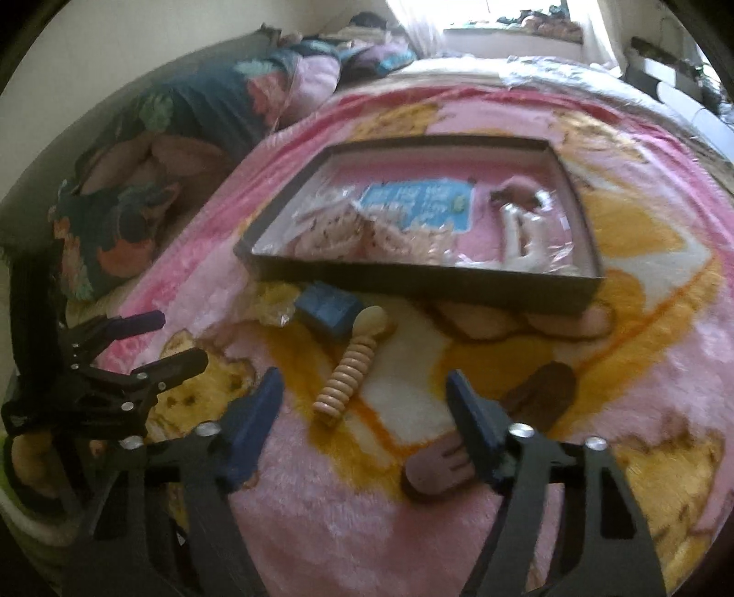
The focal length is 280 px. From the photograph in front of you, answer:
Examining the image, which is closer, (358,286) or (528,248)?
(528,248)

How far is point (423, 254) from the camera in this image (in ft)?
0.633

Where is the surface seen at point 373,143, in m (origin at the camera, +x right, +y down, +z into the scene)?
(0.012, -0.212, 0.336)

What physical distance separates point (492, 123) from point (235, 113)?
1.615ft

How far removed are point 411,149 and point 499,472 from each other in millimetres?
358

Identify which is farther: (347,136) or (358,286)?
(347,136)

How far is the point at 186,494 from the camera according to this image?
0.151ft

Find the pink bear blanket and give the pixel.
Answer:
[642, 321]

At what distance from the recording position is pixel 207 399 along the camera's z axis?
0.624ft

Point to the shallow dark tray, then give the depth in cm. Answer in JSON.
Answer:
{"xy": [413, 279], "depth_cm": 18.4}

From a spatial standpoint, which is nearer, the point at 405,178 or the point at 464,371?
the point at 464,371

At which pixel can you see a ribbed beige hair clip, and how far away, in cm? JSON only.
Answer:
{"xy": [349, 368], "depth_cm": 16.6}

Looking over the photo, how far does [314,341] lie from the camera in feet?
0.658

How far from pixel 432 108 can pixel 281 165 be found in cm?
32.6

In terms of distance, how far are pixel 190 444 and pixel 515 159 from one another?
38.0 centimetres

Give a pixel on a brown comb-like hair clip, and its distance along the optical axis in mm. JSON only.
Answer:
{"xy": [538, 395], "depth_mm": 124}

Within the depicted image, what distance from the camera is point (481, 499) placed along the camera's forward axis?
0.108 metres

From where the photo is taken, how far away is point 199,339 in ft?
0.779

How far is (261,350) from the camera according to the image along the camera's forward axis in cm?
20.9

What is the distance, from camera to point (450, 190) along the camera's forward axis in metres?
0.266

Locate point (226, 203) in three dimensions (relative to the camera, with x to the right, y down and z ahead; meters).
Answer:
(-0.247, -0.176, 0.442)
